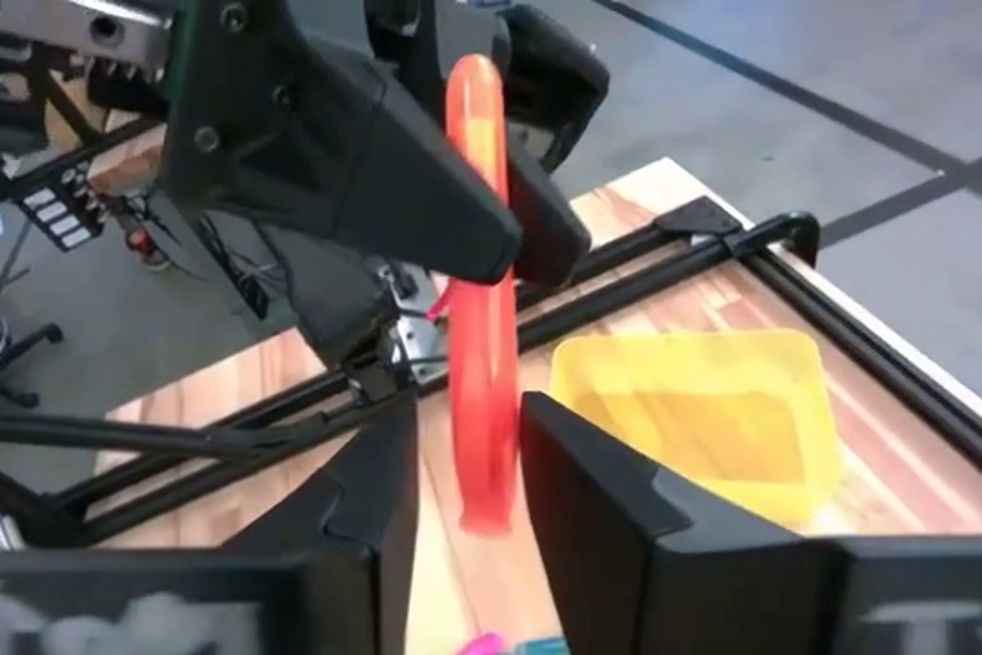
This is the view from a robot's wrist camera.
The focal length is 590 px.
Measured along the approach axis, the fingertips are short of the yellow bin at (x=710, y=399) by 13.2 in.
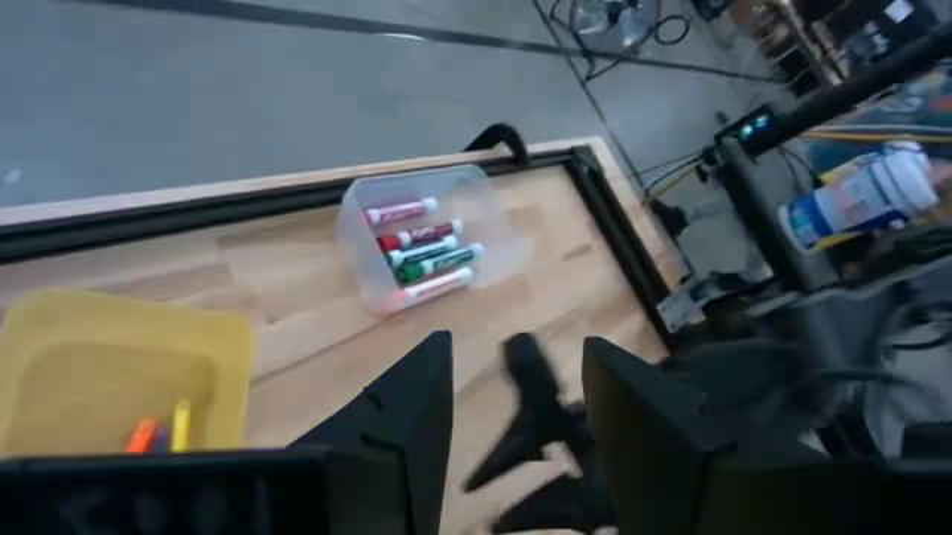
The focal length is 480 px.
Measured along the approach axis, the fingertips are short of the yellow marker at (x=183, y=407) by 7.5 in.
